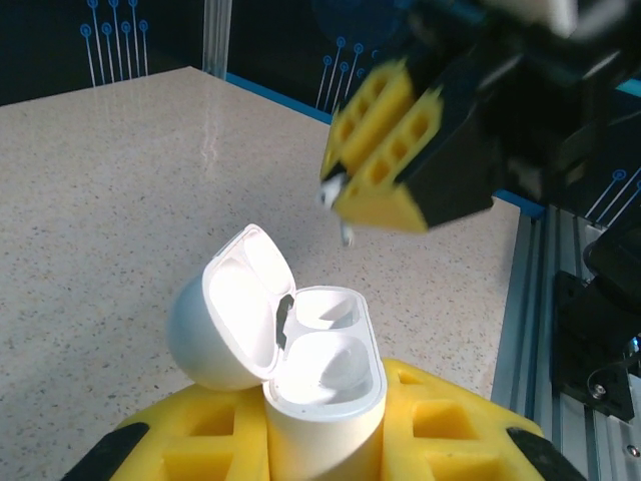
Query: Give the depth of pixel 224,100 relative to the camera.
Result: 0.711 m
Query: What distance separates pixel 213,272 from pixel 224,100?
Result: 0.716 m
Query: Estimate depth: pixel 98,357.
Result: 0.293 m
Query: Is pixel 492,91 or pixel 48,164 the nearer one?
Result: Pixel 492,91
